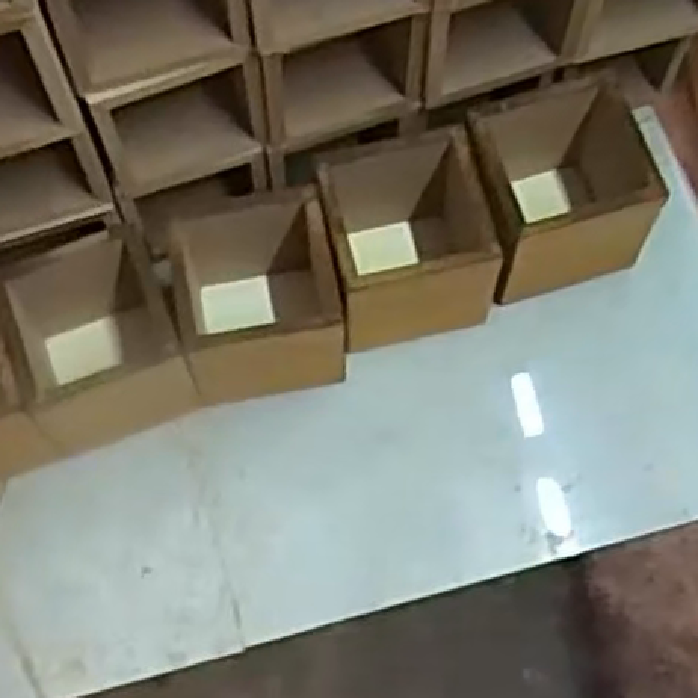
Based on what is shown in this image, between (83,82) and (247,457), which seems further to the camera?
(247,457)

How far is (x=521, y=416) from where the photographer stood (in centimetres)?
67.8

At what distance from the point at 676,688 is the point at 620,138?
0.672 meters

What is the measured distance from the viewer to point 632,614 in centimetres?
114.6

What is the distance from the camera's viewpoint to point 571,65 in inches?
26.50

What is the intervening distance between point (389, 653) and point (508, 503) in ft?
1.615

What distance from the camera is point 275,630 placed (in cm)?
62.9

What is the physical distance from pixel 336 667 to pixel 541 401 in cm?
51.0

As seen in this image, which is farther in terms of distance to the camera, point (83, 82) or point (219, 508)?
point (219, 508)

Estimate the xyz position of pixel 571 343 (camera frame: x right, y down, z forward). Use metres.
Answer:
(0.140, -0.003, 0.703)

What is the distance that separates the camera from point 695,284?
2.374 feet

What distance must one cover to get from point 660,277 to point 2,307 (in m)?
0.411

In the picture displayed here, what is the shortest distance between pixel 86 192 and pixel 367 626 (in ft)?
2.053

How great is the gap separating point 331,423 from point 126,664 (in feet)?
0.623

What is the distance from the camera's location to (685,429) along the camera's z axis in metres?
0.693

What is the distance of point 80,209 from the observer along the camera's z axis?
62.7 cm

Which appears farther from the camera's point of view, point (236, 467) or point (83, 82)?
point (236, 467)

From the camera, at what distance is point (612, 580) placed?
1.145 metres

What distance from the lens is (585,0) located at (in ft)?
2.006

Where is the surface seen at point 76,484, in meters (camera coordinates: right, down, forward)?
(-0.168, 0.084, 0.666)

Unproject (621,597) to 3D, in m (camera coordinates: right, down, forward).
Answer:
(0.282, 0.258, 1.142)
